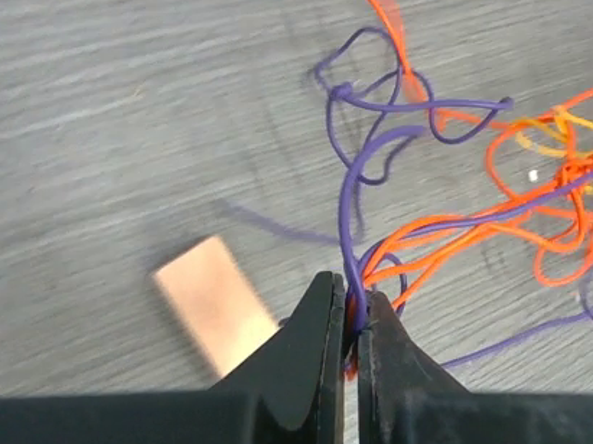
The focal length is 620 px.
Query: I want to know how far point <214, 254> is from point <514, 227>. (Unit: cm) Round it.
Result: 14 cm
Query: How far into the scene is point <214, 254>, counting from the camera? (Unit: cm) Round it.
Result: 21 cm
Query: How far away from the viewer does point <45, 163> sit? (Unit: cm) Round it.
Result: 21 cm
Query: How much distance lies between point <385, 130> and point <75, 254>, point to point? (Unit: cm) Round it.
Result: 13 cm
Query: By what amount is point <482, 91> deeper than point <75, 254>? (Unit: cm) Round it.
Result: 7 cm
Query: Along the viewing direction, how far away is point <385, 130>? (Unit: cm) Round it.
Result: 25 cm
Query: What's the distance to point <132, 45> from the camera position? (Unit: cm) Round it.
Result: 22 cm
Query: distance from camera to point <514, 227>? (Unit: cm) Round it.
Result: 27 cm
